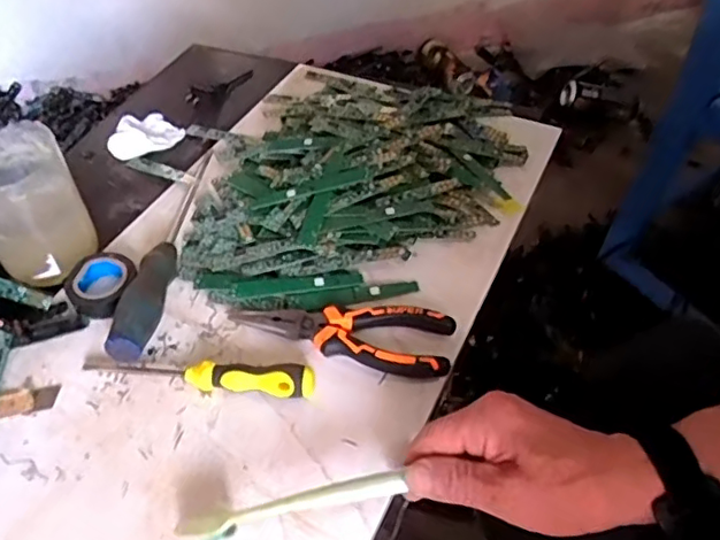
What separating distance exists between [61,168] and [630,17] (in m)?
1.126

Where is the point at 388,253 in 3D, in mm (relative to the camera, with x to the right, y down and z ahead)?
(22, -13, 498)

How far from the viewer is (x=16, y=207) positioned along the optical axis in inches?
17.42

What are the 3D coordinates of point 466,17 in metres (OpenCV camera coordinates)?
(0.208, -0.494, 1.268)

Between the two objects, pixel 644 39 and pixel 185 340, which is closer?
pixel 185 340

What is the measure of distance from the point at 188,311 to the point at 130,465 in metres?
0.123

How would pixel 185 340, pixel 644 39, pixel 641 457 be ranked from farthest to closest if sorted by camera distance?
pixel 644 39, pixel 185 340, pixel 641 457

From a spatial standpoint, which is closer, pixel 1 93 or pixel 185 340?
pixel 185 340

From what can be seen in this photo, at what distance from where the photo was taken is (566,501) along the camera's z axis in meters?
0.317

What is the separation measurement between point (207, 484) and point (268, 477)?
0.036 m

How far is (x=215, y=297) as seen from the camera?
1.587ft

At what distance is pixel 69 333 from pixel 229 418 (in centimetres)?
13.5

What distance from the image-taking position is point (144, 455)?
0.401 meters

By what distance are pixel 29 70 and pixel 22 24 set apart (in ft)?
0.285

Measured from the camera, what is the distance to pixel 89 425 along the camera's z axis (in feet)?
1.360

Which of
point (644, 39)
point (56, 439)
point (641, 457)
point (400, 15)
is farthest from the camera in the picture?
point (400, 15)

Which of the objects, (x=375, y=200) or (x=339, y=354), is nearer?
(x=339, y=354)

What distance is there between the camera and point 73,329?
0.460m

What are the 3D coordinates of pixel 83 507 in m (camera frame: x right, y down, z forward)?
(-0.161, 0.138, 0.377)

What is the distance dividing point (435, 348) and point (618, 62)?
0.979 meters

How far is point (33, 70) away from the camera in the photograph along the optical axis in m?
1.223

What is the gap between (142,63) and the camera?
1258 mm

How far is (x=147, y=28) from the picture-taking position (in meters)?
1.222
